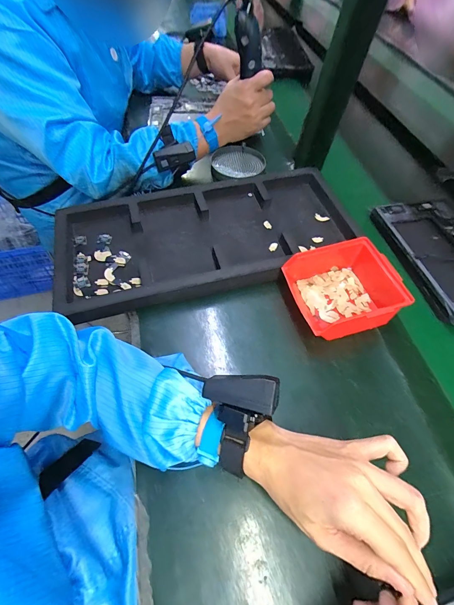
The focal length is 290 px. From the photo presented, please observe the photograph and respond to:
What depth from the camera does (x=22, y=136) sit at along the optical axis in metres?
0.487

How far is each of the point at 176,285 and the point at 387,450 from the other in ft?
1.005

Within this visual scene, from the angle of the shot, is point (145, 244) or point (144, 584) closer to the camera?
point (144, 584)

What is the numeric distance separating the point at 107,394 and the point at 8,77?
479 mm

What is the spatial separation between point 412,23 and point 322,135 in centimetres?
141.5

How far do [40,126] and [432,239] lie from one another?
665mm

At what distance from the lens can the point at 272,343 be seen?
1.349 ft

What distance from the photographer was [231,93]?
1.663 feet

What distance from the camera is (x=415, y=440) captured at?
13.49 inches

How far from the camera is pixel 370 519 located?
22.0 cm

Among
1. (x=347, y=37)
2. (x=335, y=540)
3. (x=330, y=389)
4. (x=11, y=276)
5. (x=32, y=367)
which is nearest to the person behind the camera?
(x=335, y=540)

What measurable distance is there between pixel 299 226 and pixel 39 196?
0.598 meters

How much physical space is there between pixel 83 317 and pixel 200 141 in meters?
0.374

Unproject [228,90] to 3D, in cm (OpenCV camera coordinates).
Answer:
(0.2, -37.3, 51.6)

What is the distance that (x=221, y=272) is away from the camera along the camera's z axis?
42.9 centimetres

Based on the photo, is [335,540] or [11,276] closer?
[335,540]

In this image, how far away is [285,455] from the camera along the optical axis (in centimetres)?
26.7

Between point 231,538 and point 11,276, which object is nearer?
point 231,538

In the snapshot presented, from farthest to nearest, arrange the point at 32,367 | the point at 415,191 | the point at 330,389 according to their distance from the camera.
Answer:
the point at 415,191
the point at 330,389
the point at 32,367

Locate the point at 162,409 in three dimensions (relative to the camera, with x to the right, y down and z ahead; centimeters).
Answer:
(-6.3, 10.5, 28.6)

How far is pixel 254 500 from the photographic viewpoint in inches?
11.88

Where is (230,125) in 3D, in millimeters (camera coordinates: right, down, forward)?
(6, -321, 532)

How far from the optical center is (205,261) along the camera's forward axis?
17.62 inches
